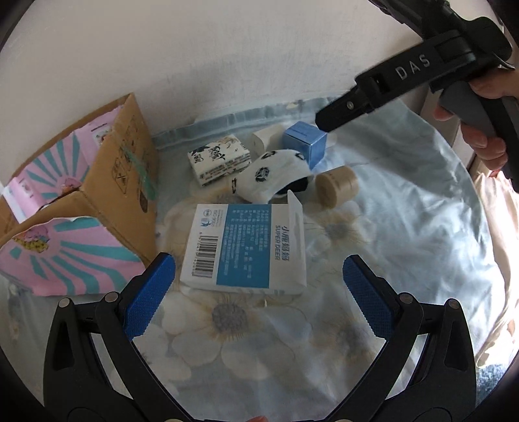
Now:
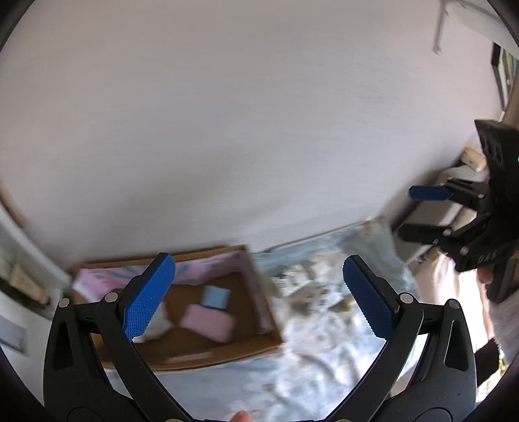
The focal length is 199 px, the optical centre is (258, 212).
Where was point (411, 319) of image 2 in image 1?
on the gripper
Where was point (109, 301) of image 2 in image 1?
on the gripper
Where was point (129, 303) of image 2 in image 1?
on the gripper
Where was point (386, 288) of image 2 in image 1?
on the gripper
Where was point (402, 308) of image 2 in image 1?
on the gripper
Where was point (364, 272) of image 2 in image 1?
on the gripper
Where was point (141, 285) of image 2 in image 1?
on the gripper
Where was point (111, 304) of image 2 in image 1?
on the gripper
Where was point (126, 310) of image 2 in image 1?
on the gripper
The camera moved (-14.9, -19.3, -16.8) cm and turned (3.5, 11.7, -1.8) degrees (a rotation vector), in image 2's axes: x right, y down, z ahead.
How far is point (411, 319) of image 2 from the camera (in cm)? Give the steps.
Match in image 1: it moves with the camera, so can't triangulate
Depth: about 5.0 cm
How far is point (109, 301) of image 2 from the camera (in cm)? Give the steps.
Match in image 1: it moves with the camera, so can't triangulate
Depth: about 6.0 cm
